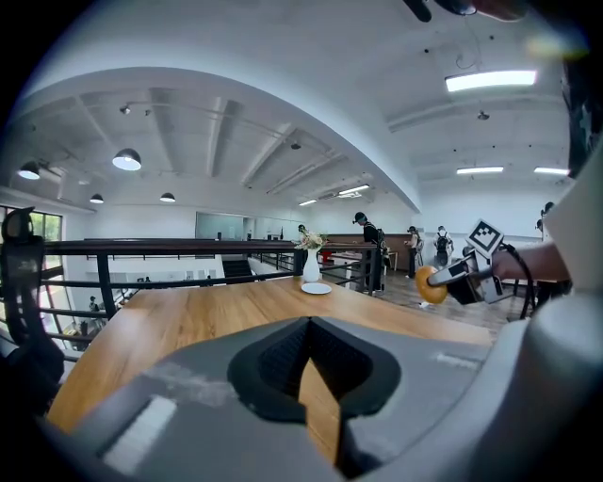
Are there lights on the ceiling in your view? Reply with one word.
Yes
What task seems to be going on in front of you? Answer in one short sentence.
Someone seems to be using a hand-held gripper to move a round, yellow-orange object at a wooden table.
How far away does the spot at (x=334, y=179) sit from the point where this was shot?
4.95 meters
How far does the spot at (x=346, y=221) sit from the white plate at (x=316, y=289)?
5.31 meters
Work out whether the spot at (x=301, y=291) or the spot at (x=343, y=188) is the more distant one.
the spot at (x=343, y=188)
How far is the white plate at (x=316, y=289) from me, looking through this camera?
0.70 meters
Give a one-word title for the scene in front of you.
Workspace
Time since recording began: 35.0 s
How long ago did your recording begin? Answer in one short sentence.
The recording began 35.0 seconds ago.
